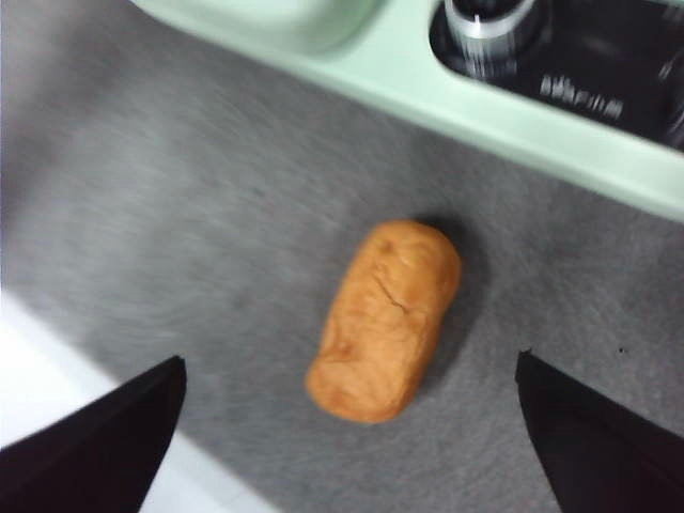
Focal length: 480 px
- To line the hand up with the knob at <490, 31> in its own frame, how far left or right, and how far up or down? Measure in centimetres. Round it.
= 5 right, 8 up
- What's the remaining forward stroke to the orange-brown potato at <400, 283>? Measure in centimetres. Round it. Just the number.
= 8
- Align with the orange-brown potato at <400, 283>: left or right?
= right
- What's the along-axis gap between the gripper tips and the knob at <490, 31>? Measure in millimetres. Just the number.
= 86
